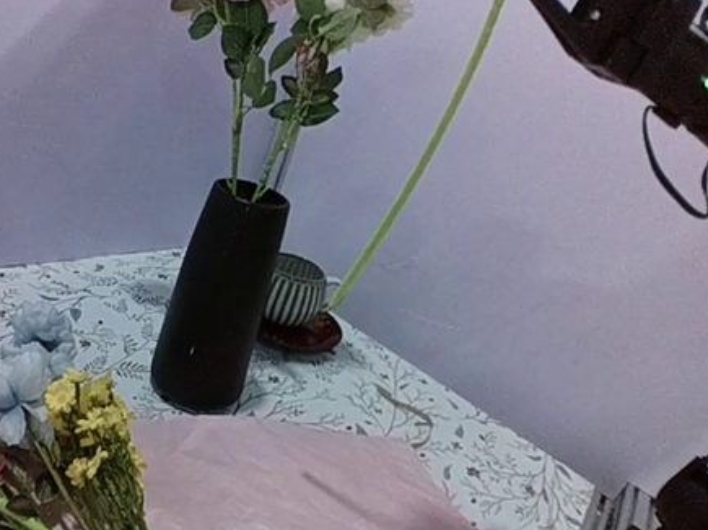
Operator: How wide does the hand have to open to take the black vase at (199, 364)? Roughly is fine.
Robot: 8cm
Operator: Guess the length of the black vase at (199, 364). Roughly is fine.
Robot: 23cm
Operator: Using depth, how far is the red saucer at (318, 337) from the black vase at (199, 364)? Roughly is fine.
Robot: 24cm
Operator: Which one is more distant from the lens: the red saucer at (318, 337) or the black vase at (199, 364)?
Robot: the red saucer
